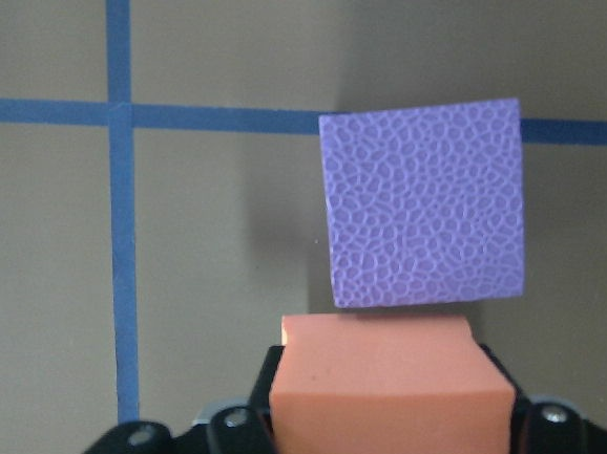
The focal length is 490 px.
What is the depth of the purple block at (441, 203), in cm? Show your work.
Actual size ≈ 5.7 cm
Edges: (327, 212), (521, 197)
Size in pixels = sqrt((521 - 327)^2 + (212 - 197)^2) = 195 px
Depth = focal length * actual size / size in pixels = 490 * 5.7 / 195 = 14.3 cm
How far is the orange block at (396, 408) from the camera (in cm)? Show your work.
Actual size ≈ 5.5 cm
Edges: (271, 408), (510, 408)
Size in pixels = 510 - 271 = 239 px
Depth = focal length * actual size / size in pixels = 490 * 5.5 / 239 = 11.3 cm
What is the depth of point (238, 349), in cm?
22.0
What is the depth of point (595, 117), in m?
0.200
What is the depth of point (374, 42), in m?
0.197
